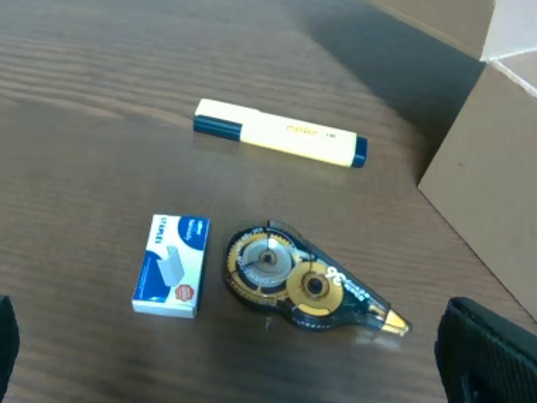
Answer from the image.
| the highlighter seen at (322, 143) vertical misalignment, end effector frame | Down 5.1 centimetres. |
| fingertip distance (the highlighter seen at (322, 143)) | 22.1 centimetres. |
